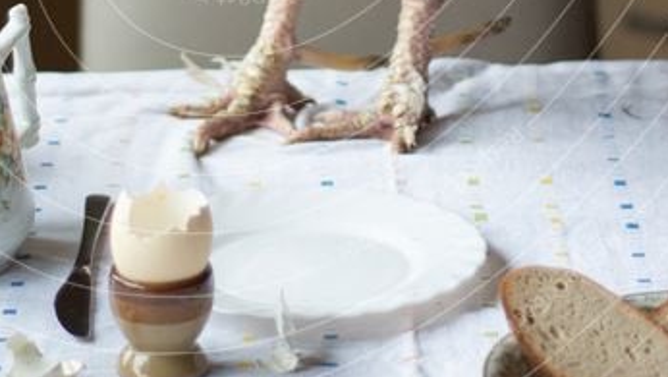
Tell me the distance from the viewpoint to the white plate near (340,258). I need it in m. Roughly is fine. 1.3
